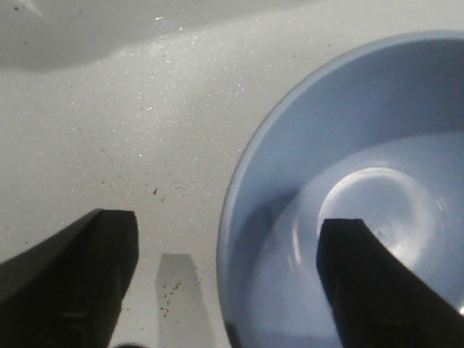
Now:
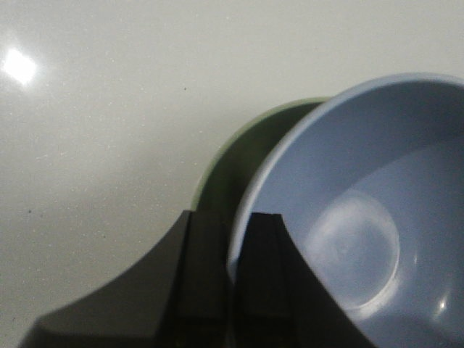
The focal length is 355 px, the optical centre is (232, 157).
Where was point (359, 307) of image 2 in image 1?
out of view
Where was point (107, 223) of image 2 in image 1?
out of view
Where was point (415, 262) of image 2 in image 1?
out of view
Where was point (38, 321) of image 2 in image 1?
on the gripper
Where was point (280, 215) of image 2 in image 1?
on the gripper
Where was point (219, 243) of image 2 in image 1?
on the gripper
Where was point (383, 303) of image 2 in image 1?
out of view
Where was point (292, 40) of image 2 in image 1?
out of view
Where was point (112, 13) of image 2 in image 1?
out of view
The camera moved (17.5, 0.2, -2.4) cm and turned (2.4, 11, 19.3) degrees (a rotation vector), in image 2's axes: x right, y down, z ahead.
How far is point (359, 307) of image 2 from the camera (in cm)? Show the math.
Match in image 1: out of view, so can't triangulate
Depth: about 16.3 cm
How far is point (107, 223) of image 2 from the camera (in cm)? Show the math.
Match in image 1: out of view, so can't triangulate
Depth: about 19.9 cm
